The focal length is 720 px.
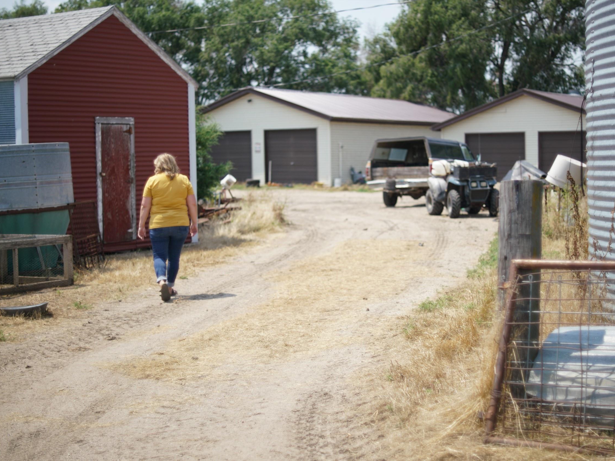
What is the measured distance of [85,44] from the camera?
12543 millimetres

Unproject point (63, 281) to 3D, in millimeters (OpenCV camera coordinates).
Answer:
(-3265, 689, 9918)

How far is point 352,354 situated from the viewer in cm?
640

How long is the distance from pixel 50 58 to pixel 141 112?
1.87 metres

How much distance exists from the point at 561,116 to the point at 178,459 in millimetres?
30256

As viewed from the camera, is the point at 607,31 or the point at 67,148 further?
the point at 67,148

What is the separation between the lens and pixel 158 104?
13670mm

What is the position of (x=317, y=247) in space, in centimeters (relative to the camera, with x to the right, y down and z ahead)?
(20, 33, 1368)

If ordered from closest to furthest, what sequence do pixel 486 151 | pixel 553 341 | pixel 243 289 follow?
pixel 553 341, pixel 243 289, pixel 486 151

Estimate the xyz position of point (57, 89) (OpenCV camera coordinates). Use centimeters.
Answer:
(-410, -232, 1215)

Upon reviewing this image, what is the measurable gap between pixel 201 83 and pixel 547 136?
31268 millimetres

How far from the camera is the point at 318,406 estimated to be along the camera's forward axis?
513 cm

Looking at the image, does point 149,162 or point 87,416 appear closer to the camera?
point 87,416

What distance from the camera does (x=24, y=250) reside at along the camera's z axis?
10498 millimetres

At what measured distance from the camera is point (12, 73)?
11.6 metres

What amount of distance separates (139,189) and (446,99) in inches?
1434

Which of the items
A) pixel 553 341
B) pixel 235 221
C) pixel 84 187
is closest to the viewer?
pixel 553 341

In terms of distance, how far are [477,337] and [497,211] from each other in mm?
13348

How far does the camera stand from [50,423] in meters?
5.00

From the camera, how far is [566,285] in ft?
23.2

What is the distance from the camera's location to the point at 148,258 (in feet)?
40.2

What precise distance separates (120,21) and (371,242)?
612cm
